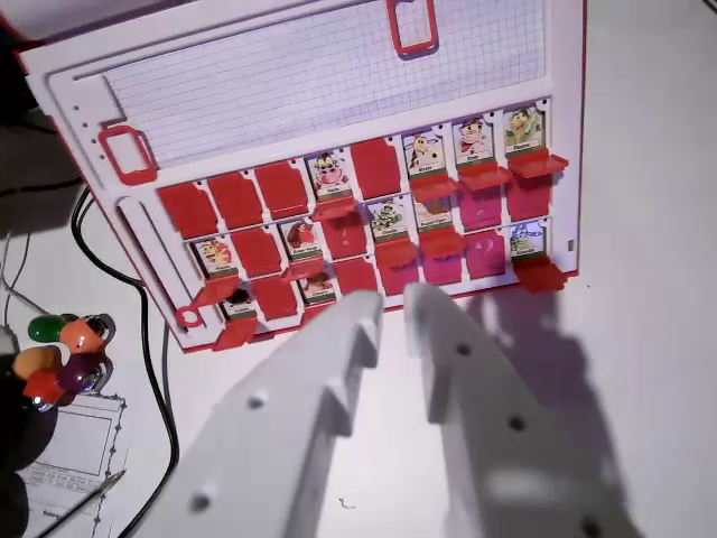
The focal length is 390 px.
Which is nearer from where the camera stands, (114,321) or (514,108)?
(514,108)

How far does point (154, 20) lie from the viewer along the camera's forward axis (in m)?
0.203

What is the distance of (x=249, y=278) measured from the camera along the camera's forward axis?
0.908ft

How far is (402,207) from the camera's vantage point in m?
0.263

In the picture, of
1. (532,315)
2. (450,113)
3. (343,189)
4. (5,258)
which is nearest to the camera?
(450,113)

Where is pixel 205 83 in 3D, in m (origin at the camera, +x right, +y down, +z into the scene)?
(-0.087, -0.097, 0.220)

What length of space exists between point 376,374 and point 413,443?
2.06 inches

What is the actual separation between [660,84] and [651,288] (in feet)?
0.594

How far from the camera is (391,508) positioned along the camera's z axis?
264 millimetres

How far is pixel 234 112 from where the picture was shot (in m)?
0.228

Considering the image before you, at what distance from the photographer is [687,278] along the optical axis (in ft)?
0.924

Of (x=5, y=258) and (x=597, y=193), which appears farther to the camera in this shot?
(x=5, y=258)

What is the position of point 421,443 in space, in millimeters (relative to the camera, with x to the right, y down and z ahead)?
(44, 133, 274)

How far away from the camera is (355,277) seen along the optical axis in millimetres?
279

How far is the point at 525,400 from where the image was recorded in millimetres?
63

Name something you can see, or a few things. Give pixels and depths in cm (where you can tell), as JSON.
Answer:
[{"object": "red-and-white game board", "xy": [335, 79], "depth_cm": 22.1}, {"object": "white counter", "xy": [650, 224], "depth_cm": 29.6}, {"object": "white worktop", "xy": [650, 371], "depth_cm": 26.8}, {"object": "black cable", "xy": [148, 356]}]

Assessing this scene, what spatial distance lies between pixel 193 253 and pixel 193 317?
54mm
